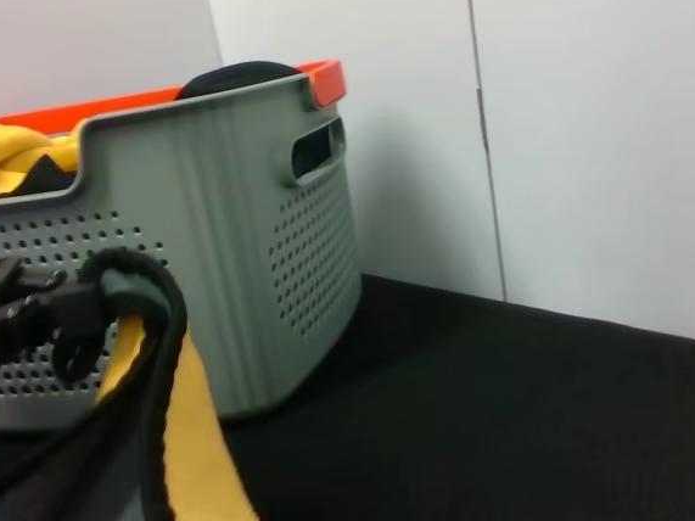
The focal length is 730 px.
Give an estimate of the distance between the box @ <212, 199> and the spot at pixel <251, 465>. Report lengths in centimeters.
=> Estimated: 14.6 centimeters.
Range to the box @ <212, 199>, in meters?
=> That's 0.404 meters.
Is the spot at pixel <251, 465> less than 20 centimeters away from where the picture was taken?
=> No
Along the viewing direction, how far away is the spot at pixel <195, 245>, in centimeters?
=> 41.1 centimeters from the camera.
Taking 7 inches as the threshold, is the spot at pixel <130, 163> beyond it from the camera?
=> Yes
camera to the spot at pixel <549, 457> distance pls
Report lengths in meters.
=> Approximately 0.362 meters.
